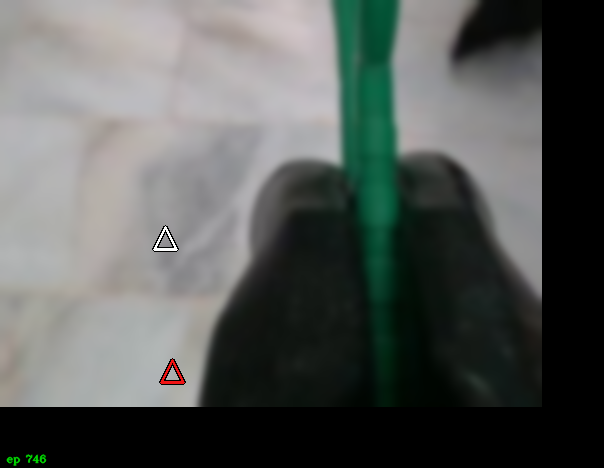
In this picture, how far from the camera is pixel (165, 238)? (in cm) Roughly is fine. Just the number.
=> 82
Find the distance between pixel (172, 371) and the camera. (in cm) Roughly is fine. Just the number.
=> 77
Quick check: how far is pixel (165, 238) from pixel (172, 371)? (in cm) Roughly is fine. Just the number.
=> 17
